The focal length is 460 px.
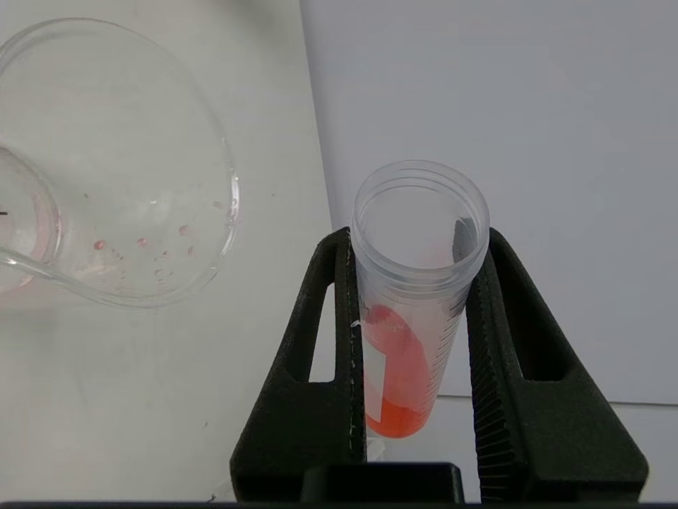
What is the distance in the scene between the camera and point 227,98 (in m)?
0.321

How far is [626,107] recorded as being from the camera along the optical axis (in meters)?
0.298

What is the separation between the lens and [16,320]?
19.9 centimetres

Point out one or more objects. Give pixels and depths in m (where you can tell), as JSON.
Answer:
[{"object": "glass beaker", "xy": [94, 197]}, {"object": "test tube", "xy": [410, 311], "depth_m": 0.111}]

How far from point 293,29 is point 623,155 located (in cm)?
28.2

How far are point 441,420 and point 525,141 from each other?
0.803 feet

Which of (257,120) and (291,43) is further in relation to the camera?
(291,43)

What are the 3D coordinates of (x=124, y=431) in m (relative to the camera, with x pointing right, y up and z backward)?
(-0.105, -0.087, -0.232)

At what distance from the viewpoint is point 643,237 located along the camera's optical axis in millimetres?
302

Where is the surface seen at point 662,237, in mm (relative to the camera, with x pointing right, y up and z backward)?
(221, 12, -296)

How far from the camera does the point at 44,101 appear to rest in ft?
0.713

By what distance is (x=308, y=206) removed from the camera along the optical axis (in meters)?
0.390

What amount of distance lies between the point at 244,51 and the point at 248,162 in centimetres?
8.4

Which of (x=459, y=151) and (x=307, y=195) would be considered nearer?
(x=459, y=151)

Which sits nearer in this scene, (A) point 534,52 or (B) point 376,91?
(A) point 534,52

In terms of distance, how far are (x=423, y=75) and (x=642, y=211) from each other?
0.631ft

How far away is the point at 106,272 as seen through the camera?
9.17 inches

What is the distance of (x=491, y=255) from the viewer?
4.37 inches
